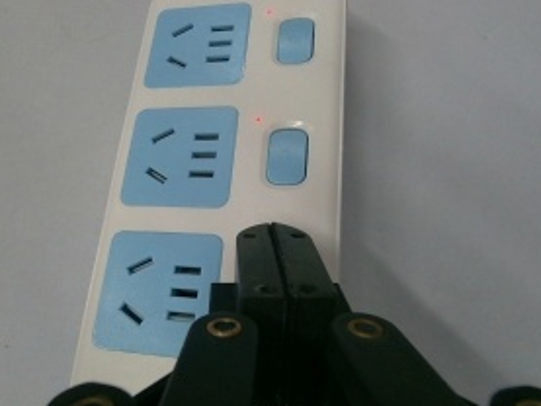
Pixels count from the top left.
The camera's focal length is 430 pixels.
* **the small blue switch at (288, 139) - width:** 1.1 centimeters
* **the power strip at (227, 164) distance from lens:** 12.4 centimeters
